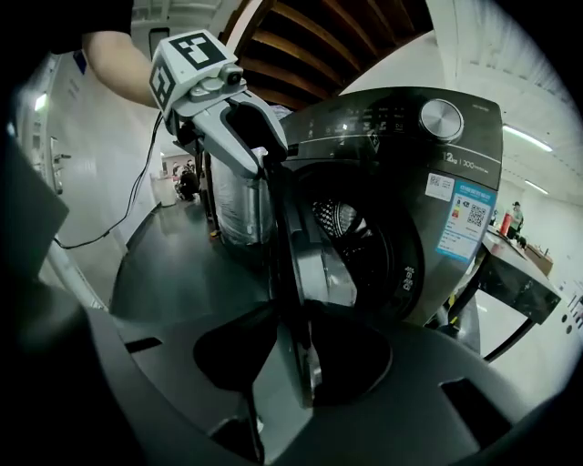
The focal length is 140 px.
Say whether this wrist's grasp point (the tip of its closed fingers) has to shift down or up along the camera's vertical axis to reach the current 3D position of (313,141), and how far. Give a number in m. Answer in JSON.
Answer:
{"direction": "up", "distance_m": 0.260}

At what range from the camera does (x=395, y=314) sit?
0.760 ft

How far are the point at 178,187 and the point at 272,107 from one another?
11.864 feet

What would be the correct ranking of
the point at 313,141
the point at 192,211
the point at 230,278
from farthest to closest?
the point at 192,211 → the point at 230,278 → the point at 313,141

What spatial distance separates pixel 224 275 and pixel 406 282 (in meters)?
1.012

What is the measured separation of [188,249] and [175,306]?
663 millimetres

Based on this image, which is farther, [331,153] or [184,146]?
[331,153]

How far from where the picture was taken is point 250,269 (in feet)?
3.222

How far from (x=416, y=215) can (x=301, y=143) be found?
0.965 ft

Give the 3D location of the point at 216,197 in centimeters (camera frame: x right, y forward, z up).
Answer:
(-61.0, 98.1, 28.6)

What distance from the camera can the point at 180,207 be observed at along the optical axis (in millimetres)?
2470

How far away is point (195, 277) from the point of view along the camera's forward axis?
839 mm

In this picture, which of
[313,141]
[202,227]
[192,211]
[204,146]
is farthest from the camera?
[192,211]

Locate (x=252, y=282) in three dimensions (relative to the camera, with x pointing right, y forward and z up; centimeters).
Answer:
(-27.5, 87.2, -33.1)

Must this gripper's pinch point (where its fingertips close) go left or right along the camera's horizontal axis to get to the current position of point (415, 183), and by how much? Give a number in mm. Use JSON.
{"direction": "right", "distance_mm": 189}

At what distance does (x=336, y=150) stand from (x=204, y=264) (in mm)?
1158

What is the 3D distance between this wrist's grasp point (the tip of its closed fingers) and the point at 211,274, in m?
1.011

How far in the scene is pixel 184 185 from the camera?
2.824 m

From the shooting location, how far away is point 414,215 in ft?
0.567

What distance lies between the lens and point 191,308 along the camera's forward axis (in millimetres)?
613

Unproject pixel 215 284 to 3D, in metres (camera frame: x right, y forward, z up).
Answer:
(-0.522, 0.813, -0.341)

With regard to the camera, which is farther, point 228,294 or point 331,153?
point 228,294

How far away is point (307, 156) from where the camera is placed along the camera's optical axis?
0.989 feet

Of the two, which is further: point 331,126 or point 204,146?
point 331,126

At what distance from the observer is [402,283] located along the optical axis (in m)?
0.216

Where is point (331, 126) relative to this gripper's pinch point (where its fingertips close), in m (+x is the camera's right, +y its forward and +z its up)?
(0.082, 0.125, 0.268)

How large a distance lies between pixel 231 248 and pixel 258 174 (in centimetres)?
99.8
